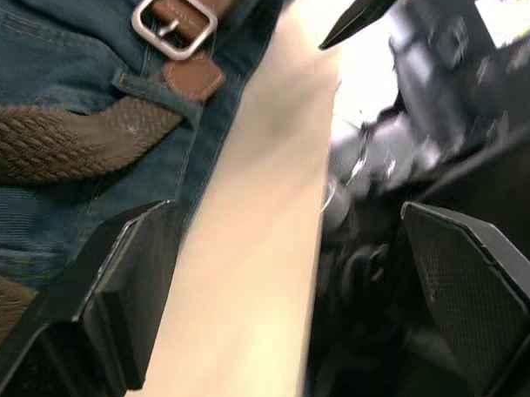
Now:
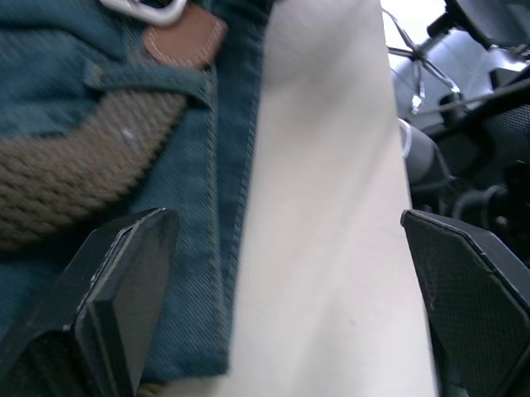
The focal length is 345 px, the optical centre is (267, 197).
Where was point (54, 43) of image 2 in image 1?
[93, 47]
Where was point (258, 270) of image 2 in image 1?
[192, 255]
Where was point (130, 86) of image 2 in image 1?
[145, 98]
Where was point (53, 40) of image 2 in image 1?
[93, 45]
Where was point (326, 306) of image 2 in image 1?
[234, 296]
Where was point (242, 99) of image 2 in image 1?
[216, 129]
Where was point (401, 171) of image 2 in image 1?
[315, 215]
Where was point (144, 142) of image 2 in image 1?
[141, 140]
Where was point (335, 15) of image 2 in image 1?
[301, 88]
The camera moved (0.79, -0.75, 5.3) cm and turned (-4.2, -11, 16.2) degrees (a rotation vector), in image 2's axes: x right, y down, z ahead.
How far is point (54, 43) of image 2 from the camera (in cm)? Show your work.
Match in image 1: (93, 47)
Lens distortion: small
With the camera's turn undone = (93, 47) rotated by (4.2, 11, -16.2) degrees = (130, 74)
Disparity in x = 130 − 54 = 76 px
Pixels from centre = 130 − 267 = -137 px
Depth = (focal length × move right − pixels from centre × move ahead) ÷ disparity = (345 × 0.79 − (-137) × 5.3) ÷ 76 = (272.55 − (-726.1)) ÷ 76 = 998.65 ÷ 76 = 13.1 cm
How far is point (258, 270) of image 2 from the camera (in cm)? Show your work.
Match in image 1: (192, 255)
Lens distortion: small
With the camera's turn undone = (192, 255) rotated by (4.2, 11, -16.2) degrees = (274, 238)
Disparity in y = 238 − 270 = -32 px
Pixels from centre = 238 − 197 = 41 px
Depth = (focal length × move down − pixels from centre × move ahead) ÷ disparity = (345 × (-0.75) − 41 × 5.3) ÷ (-32) = (-258.75 − 217.3) ÷ (-32) = -476.05 ÷ (-32) = 14.9 cm
